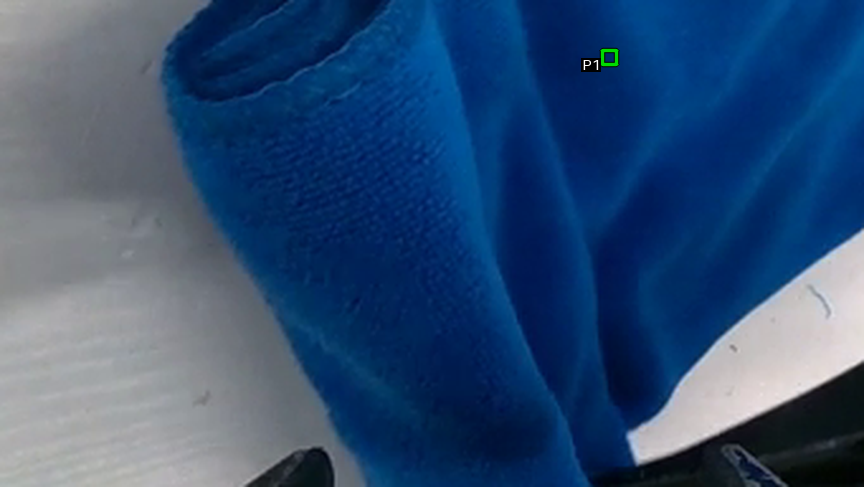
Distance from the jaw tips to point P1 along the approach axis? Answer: ~4 inches
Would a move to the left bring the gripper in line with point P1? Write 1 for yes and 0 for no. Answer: 0
